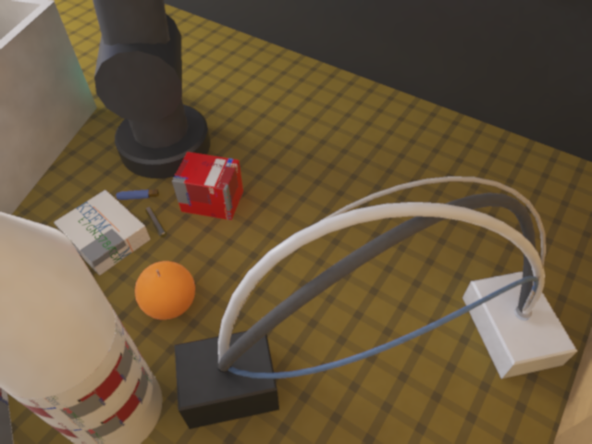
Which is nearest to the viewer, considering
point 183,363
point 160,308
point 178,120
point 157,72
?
point 183,363

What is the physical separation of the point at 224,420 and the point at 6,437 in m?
0.197

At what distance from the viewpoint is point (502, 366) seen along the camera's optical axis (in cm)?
48.6

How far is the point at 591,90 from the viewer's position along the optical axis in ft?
2.030

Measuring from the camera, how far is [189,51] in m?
0.862

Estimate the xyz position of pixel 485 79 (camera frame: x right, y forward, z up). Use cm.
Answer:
(26.4, 69.0, 19.9)

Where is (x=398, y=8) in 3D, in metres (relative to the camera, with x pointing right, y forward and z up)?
(0.143, 0.694, 0.299)

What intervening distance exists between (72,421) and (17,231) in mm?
175

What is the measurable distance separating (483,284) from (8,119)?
58.2cm

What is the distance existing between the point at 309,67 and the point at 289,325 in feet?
1.552

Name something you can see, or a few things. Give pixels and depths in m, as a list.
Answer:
- plug (137,194): 0.641 m
- box (103,231): 0.579 m

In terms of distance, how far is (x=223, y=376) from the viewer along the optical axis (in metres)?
0.439

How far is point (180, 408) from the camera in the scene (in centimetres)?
42.3

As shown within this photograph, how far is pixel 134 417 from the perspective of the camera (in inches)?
16.69

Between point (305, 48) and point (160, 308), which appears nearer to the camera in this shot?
point (160, 308)

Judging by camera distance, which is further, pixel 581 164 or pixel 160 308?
pixel 581 164

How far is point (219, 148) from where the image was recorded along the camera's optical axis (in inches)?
27.84

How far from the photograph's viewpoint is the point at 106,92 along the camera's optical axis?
1.847ft
